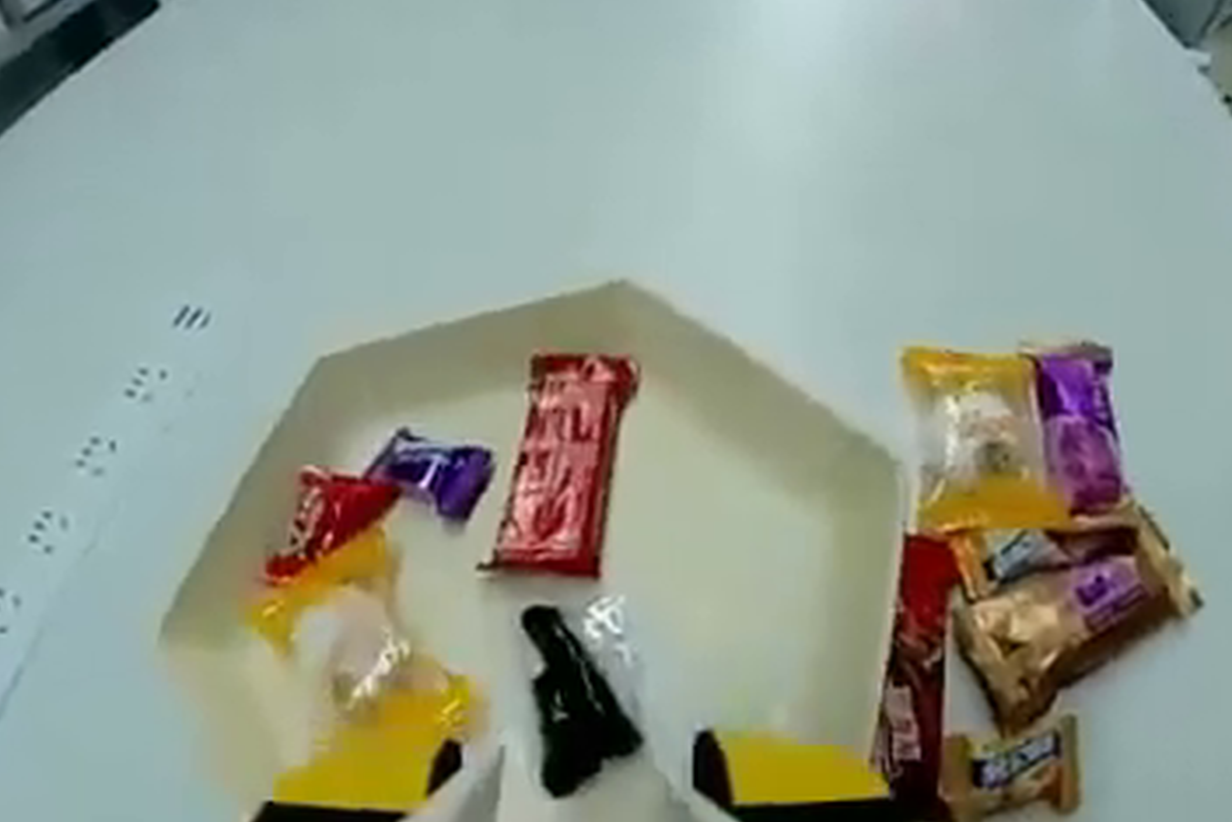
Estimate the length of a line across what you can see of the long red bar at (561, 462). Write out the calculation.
True size ~ 2.7 cm
Edge pixels: (520, 454), (610, 472)
Size in pixels = sqrt((610 - 520)**2 + (472 - 454)**2) = 92 px
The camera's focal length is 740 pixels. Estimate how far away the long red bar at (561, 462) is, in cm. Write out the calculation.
Distance = focal length * true size / size in pixels = 740 * 2.7 / 92 = 21.7 cm
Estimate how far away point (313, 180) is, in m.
0.384
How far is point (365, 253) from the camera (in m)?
0.332
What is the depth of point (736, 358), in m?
0.221
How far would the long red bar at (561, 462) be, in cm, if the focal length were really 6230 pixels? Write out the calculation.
Distance = focal length * true size / size in pixels = 6230 * 2.7 / 92 = 182.8 cm
